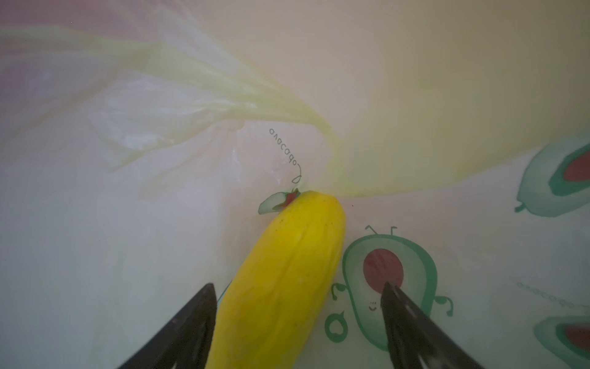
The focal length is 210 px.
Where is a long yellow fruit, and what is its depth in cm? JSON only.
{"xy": [279, 287], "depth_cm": 11.0}
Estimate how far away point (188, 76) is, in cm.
26.7
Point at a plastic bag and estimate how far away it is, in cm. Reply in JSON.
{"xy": [152, 136], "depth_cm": 22.8}
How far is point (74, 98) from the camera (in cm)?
26.8
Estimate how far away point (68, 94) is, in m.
0.272
